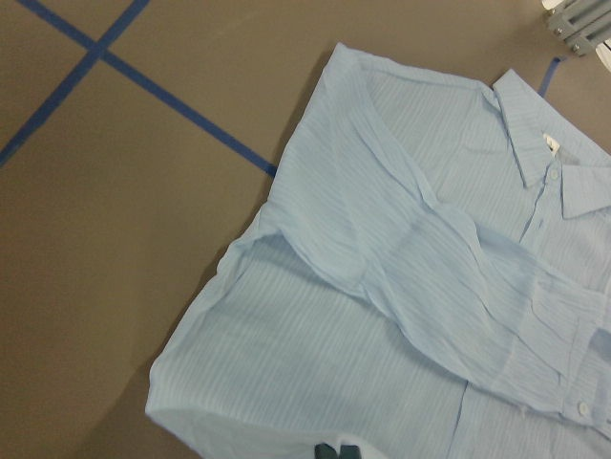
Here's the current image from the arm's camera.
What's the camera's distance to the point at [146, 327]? 13.1 inches
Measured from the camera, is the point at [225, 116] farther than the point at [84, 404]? Yes
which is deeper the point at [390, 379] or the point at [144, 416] The point at [390, 379]
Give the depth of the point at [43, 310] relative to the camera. 12.2 inches
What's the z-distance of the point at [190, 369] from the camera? 13.3 inches
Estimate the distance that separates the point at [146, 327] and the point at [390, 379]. 8.4 inches
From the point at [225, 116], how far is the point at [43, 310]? 8.2 inches
